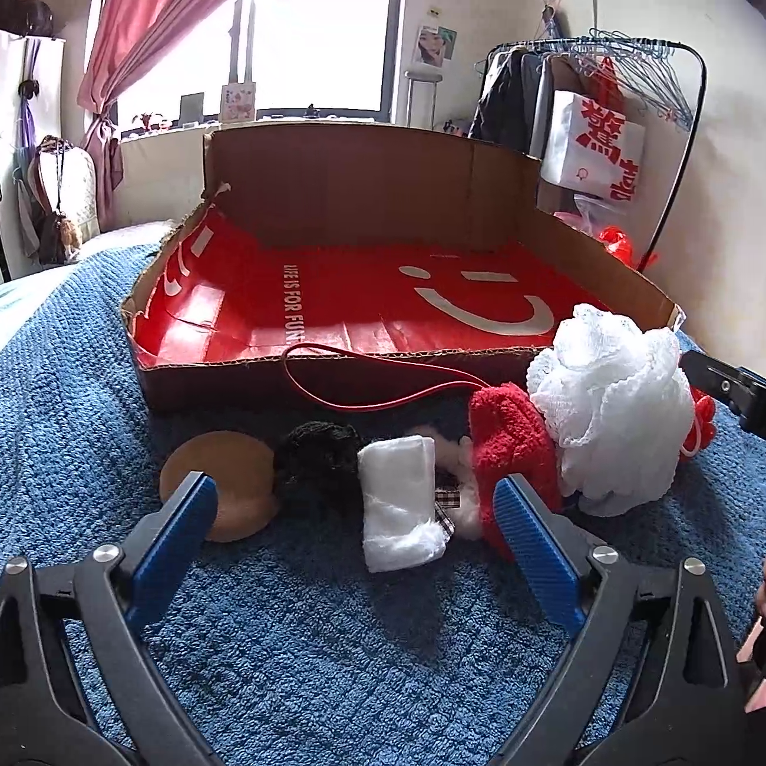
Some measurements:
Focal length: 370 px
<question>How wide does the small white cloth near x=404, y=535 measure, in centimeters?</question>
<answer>2.5 cm</answer>
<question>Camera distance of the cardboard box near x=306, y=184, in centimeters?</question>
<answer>33.8 cm</answer>
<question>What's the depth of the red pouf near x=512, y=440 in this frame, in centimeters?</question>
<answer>12.6 cm</answer>
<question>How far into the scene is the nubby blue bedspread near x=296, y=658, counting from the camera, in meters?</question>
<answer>0.094 m</answer>
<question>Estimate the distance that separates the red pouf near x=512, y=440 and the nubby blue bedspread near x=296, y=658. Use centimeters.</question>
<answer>11.0 cm</answer>
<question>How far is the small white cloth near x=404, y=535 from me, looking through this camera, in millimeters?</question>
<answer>113 mm</answer>
